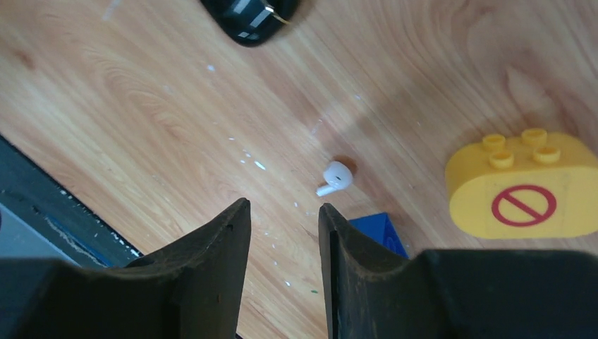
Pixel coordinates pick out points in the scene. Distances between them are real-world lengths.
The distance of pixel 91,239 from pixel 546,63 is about 433 mm.
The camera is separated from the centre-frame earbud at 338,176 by 184 mm.
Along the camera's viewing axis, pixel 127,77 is 207 mm out.
